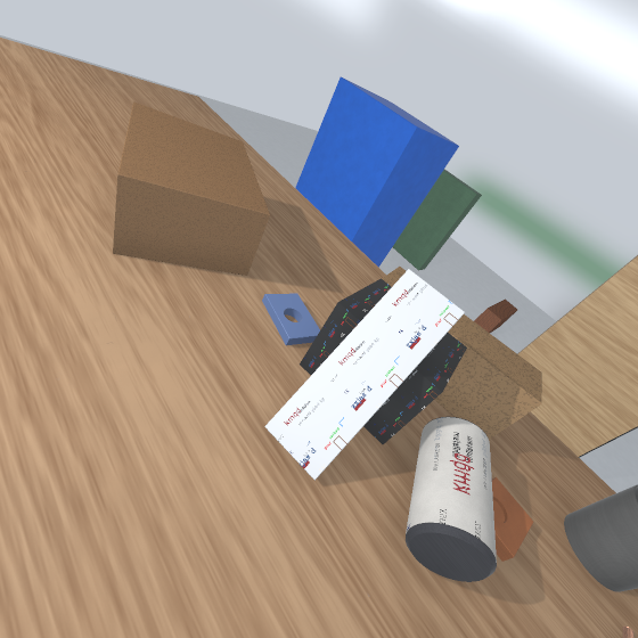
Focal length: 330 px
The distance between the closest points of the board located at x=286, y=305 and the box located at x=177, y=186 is 2 in.
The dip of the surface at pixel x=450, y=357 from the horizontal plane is 0 deg.
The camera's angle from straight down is 54 deg.
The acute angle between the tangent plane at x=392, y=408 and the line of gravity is 0 deg.
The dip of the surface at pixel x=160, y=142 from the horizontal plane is 0 deg.
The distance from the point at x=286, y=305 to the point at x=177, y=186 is 7 in.
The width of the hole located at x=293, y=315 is 1 in.
